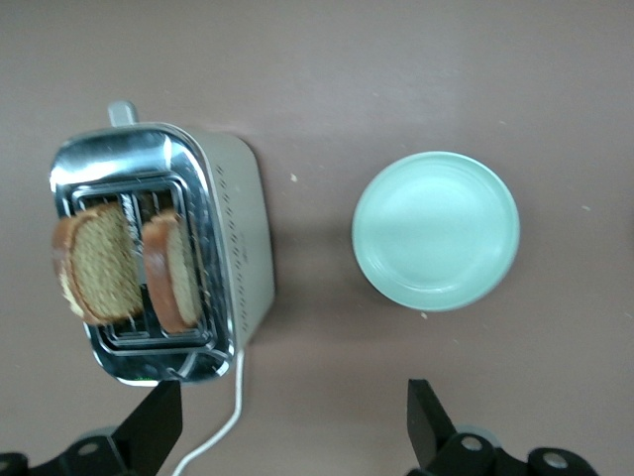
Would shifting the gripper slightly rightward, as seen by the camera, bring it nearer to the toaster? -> no
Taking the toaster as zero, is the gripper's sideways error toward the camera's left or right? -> right
